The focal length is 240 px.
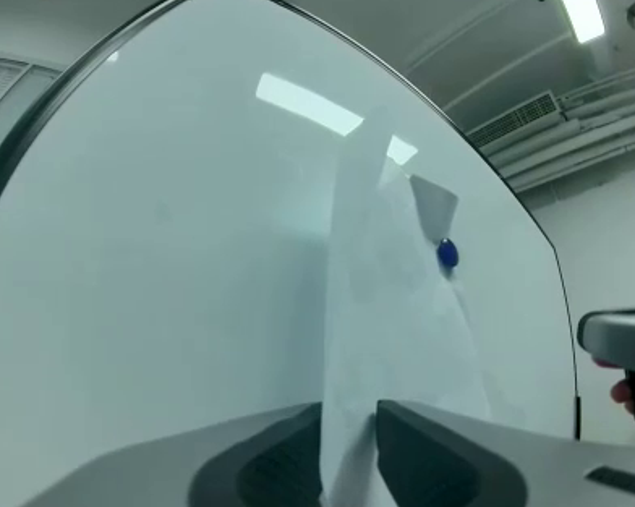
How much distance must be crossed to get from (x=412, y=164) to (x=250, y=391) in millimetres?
258

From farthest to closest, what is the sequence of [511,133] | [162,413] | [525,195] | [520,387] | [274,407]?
[525,195], [511,133], [520,387], [274,407], [162,413]

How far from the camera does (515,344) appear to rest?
0.855 feet

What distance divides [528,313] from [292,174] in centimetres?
43.5

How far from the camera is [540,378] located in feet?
0.94

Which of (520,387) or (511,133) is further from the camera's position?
(511,133)

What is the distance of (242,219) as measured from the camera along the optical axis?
0.447ft

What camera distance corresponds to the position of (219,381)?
102 millimetres

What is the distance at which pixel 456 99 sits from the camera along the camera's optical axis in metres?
1.50

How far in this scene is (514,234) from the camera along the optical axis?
0.39 metres

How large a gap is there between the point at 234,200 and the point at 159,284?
0.06 m

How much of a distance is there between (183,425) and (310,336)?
77 millimetres

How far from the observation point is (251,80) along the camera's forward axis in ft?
0.58

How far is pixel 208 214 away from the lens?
0.419ft

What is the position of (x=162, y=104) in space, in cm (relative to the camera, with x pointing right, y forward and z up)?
(-9.8, 13.4, 9.5)

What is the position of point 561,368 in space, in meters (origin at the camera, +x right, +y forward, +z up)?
(0.599, 0.385, -0.272)

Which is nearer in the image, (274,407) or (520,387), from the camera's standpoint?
(274,407)

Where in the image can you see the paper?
(383,360)
